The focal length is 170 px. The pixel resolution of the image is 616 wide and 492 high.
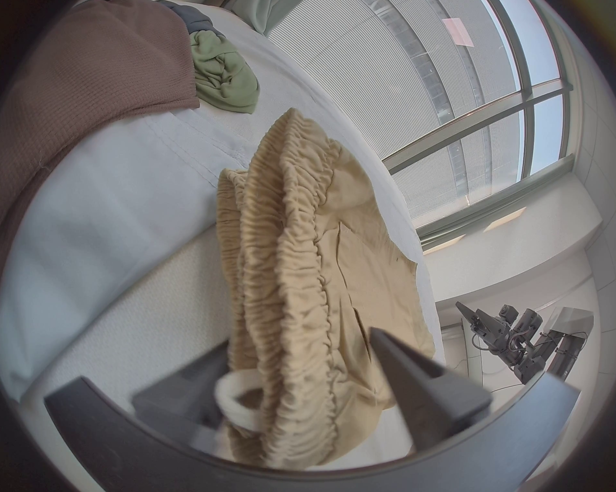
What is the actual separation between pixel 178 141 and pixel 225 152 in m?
0.04

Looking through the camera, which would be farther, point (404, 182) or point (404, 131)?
point (404, 182)

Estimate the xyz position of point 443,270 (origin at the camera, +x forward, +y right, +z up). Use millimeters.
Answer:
(1560, 1534, -278)

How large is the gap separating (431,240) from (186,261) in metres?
2.21

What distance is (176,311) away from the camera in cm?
6.6

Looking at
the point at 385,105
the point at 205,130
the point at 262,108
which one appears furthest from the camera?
the point at 385,105

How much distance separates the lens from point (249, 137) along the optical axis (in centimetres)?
14.2

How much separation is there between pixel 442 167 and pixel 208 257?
1.78 metres

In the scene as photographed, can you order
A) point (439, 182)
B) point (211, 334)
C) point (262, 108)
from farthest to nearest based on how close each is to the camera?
point (439, 182)
point (262, 108)
point (211, 334)

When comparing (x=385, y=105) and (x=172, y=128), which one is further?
(x=385, y=105)

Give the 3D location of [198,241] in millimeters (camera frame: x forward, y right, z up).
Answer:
(86, -63, 2)

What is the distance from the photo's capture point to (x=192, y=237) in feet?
0.27

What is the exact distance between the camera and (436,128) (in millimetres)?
951

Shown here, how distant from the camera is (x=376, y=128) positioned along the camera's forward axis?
1.03 m

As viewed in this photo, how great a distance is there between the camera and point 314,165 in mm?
79

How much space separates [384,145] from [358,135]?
1.970 ft

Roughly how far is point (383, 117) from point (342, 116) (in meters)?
0.58

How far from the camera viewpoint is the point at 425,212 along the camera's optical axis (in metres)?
1.63

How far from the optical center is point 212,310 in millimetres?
78

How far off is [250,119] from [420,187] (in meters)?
1.72

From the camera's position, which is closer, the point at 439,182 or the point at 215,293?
the point at 215,293

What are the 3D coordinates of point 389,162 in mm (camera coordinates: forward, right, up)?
(1239, 692, 706)

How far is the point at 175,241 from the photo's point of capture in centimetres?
7.4
